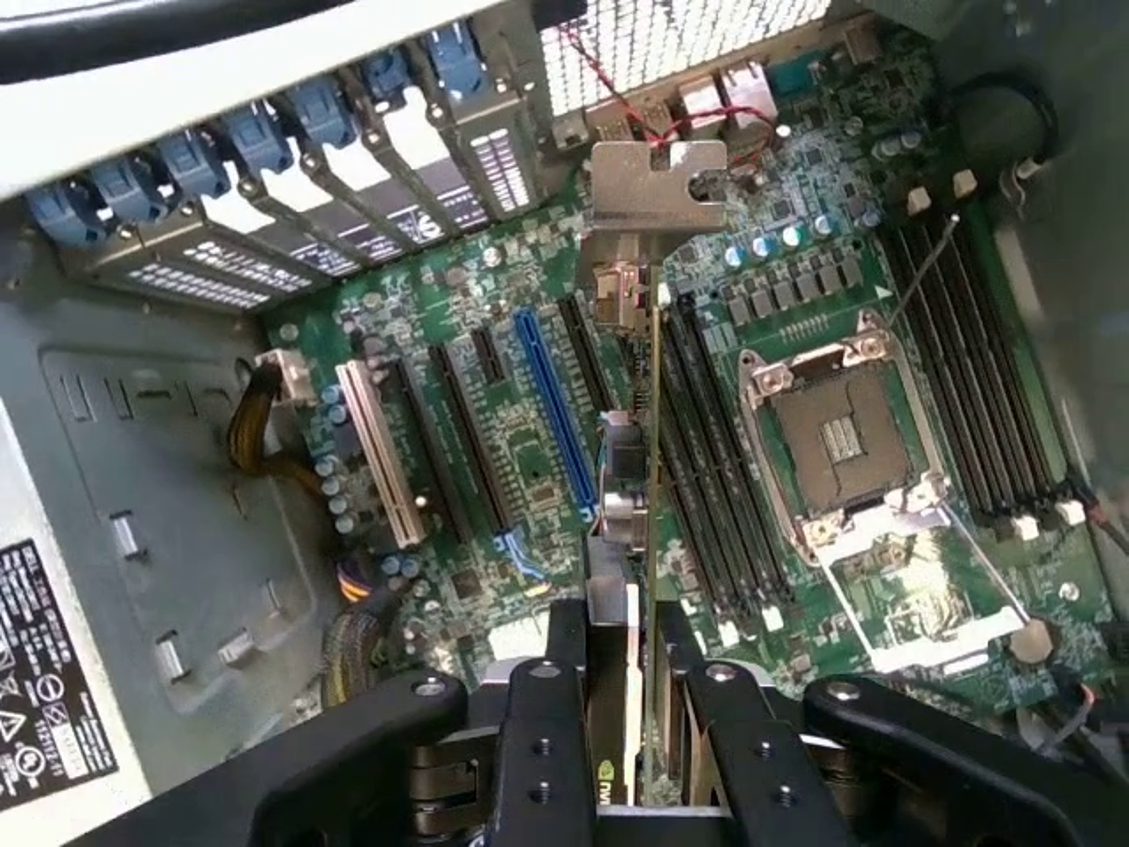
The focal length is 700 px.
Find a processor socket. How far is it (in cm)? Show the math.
Location: (849, 433)
Endpoints: (811, 350), (875, 541)
Size in the image = sqrt((875 - 811)^2 + (541 - 350)^2) = 201 px
Actual size ≈ 8.8 cm
Depth = focal length * actual size / size in the image = 700 * 8.8 / 201 = 30.6 cm
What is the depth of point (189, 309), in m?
0.277
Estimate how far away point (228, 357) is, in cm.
29.7
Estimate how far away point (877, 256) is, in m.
0.306
